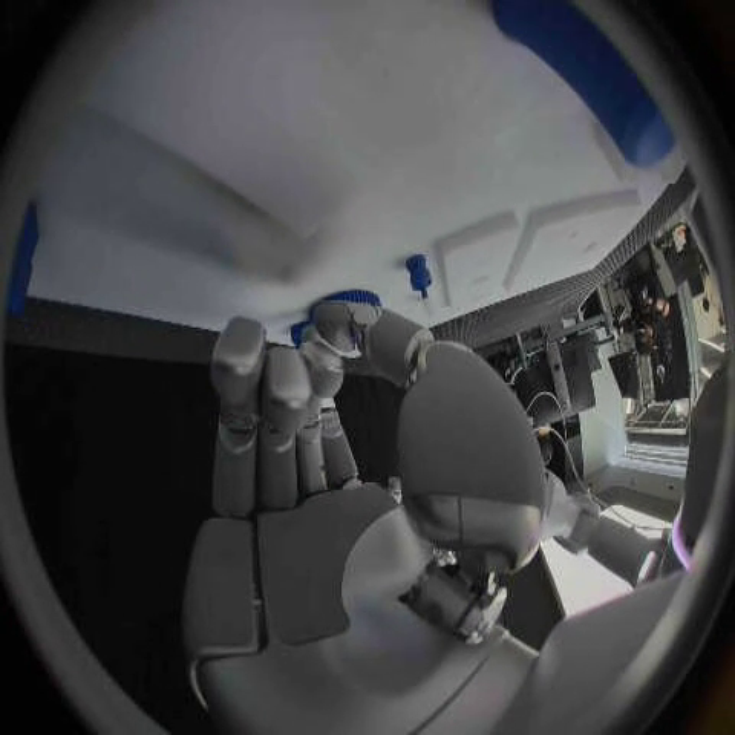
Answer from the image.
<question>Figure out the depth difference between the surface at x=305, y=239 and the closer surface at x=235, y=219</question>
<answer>2.2 cm</answer>
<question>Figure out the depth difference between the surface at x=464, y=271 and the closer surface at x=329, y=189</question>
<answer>7.1 cm</answer>
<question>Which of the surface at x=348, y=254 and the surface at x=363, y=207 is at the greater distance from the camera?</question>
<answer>the surface at x=348, y=254</answer>
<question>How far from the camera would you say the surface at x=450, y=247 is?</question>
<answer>10.6 cm</answer>
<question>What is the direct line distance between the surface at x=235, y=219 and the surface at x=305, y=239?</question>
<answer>3.3 cm</answer>
